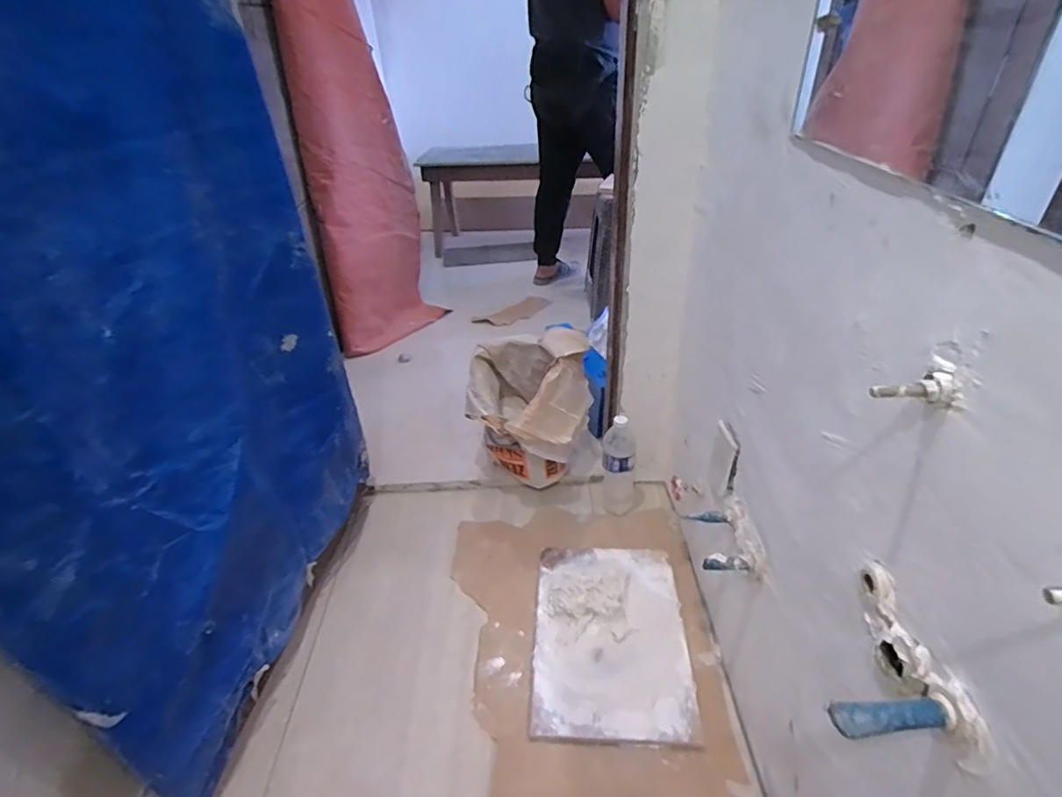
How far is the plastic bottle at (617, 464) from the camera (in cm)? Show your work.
Endpoints: (619, 413), (619, 515)
Real size ≈ 24.2 cm
Apparent size = 515 − 413 = 102 px
Focal length ≈ 530 px
Distance = focal length × real size ÷ apparent size = 530 × 24.2 ÷ 102 = 125.7 cm
